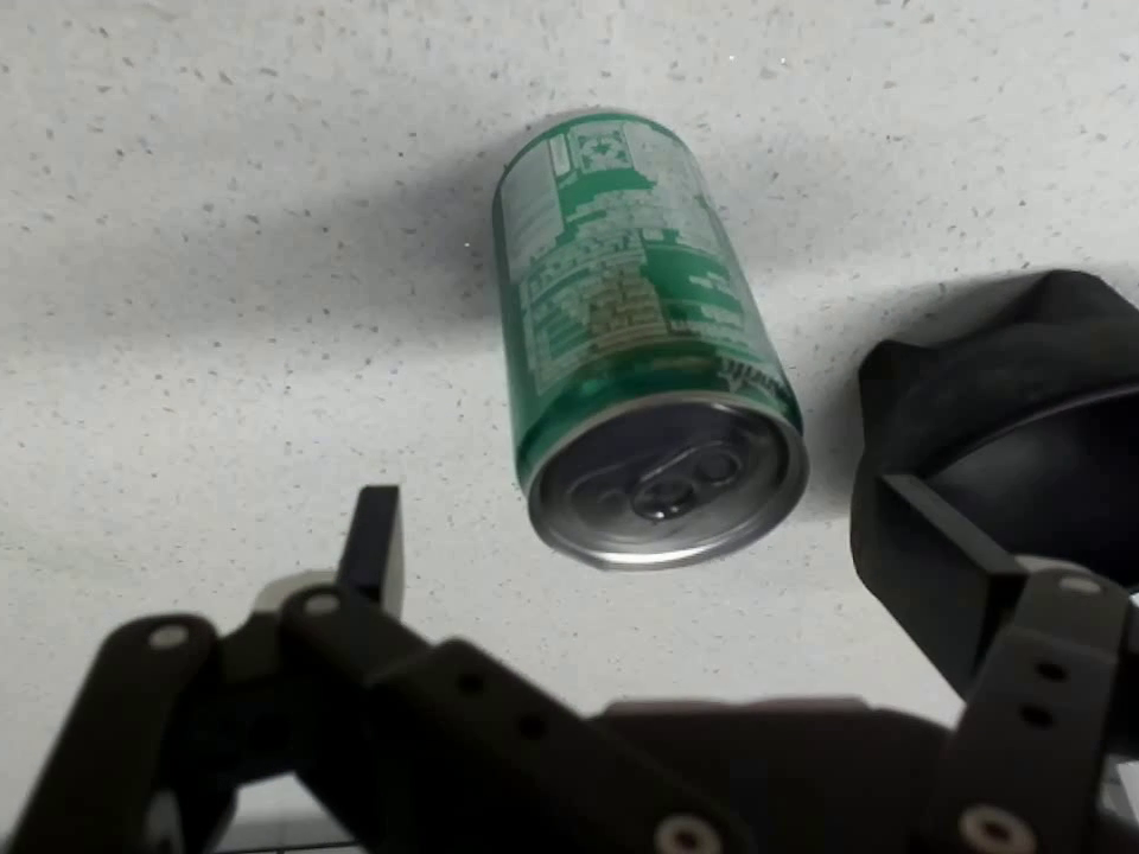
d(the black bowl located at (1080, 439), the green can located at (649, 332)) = 20 cm
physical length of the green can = 11 cm
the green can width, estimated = 5 cm
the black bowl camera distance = 27 cm
